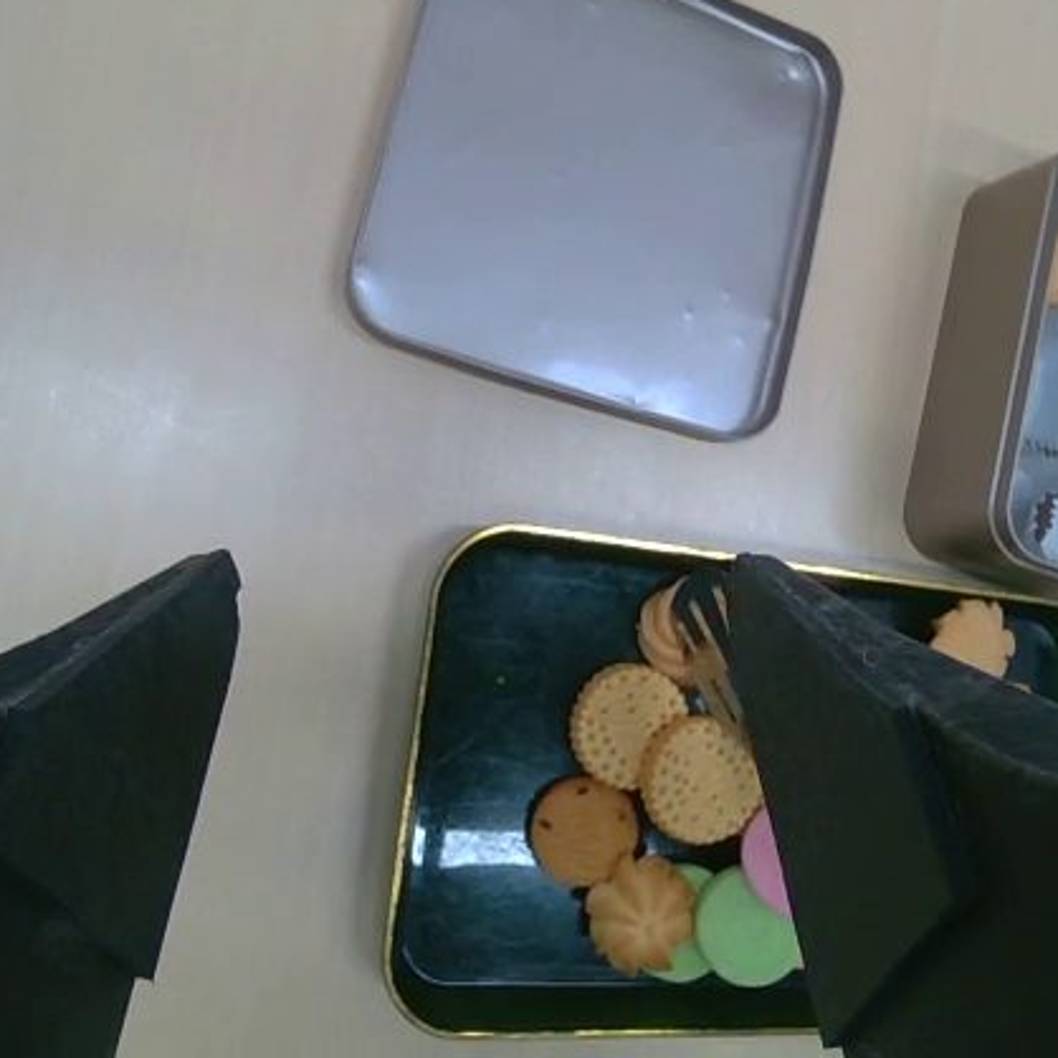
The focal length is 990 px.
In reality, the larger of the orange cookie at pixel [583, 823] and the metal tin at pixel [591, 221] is the metal tin.
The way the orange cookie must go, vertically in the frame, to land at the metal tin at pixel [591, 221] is up.
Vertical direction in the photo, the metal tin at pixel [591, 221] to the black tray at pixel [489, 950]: down.
